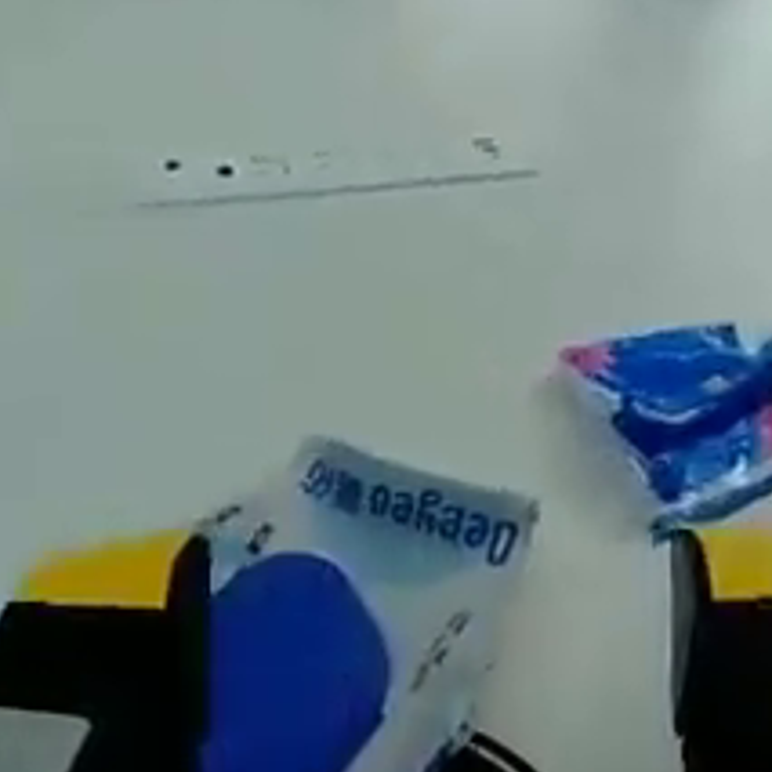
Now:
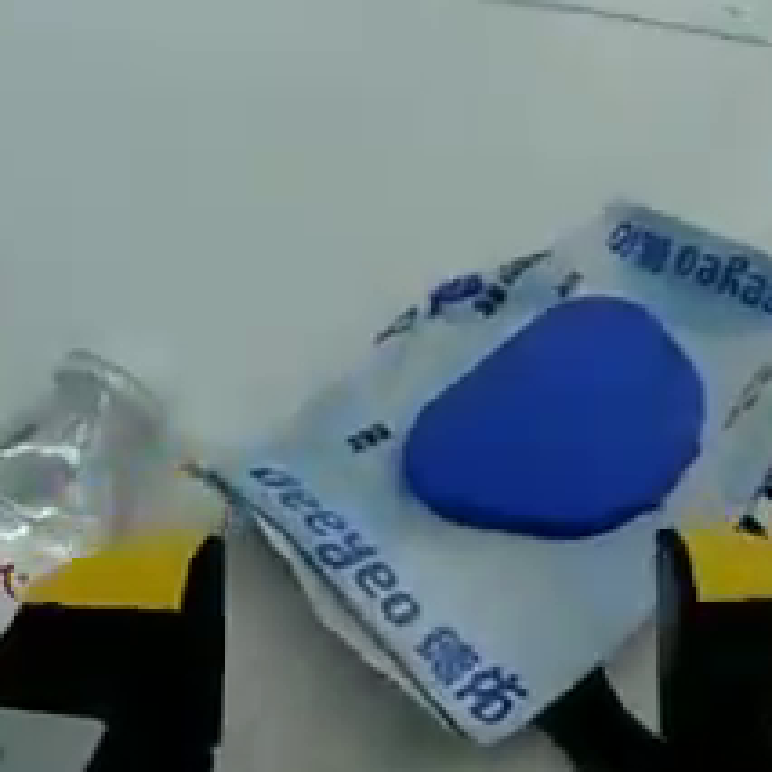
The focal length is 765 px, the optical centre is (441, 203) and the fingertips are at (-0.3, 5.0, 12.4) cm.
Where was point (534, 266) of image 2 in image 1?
[230, 519]
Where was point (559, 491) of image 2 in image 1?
out of view
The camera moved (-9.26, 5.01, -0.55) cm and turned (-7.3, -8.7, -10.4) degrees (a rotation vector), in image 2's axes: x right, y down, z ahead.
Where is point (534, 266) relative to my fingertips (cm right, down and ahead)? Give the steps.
Match in image 1: (230, 519)
Lens distortion: too large to triangulate
Depth by eye ≈ 28.9 cm
Right of the camera = (x − centre x) × depth / focal length = (534 − 441) × 28.9 / 765 = 3.5 cm
Down from the camera = (y − centre y) × depth / focal length = (266 − 203) × 28.9 / 765 = 2.4 cm
Offset = (right, down, depth) − fingertips = (3.5, 2.4, 28.9) − (-0.3, 5.0, 12.4) = (3.8, -2.6, 16.5) cm
Between the fingers? no
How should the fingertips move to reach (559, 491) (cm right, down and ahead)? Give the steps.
Match in image 1: out of view, so can't triangulate
Depth by eye ≈ 20.3 cm
Right of the camera ≈ 3.3 cm
Down from the camera ≈ 8.1 cm
Offset = (right, down, depth) − fingertips = (3.3, 8.1, 20.3) − (-0.3, 5.0, 12.4) = (3.6, 3.1, 7.9) cm
Between the fingers? no
